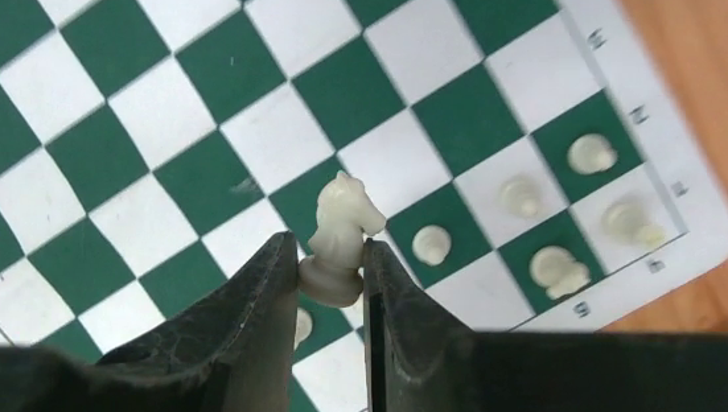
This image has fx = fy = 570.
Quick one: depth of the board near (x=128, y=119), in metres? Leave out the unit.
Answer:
0.247
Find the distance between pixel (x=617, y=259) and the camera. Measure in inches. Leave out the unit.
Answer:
10.0
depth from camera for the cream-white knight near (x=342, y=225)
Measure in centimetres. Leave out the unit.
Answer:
14.1
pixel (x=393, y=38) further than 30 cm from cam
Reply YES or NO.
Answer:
NO
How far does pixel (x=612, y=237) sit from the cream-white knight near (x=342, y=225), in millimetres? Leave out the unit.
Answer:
159
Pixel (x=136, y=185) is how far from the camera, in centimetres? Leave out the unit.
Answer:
25.3
